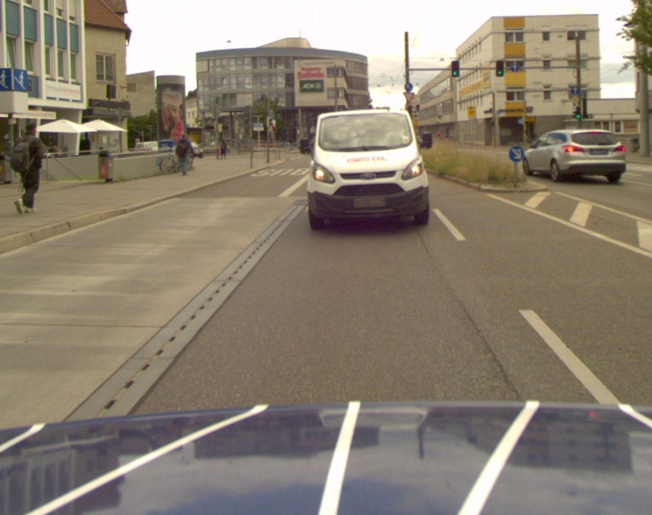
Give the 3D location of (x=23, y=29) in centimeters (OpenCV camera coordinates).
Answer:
(-1355, -1018, 2281)

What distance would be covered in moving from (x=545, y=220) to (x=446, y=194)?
4504mm

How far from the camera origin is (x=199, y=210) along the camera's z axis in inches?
478

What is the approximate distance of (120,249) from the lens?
8.22 metres

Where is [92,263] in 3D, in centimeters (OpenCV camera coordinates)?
(-307, 2, 739)

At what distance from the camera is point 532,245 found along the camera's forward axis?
7383 mm

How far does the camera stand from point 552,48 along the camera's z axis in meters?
55.3

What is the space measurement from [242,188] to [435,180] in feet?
20.5

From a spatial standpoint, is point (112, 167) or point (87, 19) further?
point (87, 19)

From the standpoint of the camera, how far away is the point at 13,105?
16.9 meters

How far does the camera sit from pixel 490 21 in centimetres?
5662

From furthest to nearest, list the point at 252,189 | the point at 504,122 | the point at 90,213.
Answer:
the point at 504,122
the point at 252,189
the point at 90,213

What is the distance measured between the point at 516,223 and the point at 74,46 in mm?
26583

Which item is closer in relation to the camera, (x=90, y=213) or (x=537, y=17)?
(x=90, y=213)

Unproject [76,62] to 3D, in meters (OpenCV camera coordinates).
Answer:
(-13.33, -10.44, 27.48)

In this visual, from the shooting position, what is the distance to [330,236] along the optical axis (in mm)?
8803

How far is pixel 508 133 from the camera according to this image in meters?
62.7

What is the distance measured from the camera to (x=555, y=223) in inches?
346

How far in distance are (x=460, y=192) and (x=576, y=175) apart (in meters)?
2.99

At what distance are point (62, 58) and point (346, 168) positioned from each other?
24967mm

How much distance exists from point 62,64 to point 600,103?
5109 cm

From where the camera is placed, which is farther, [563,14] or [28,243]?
[563,14]

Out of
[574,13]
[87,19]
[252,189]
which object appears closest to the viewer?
[252,189]
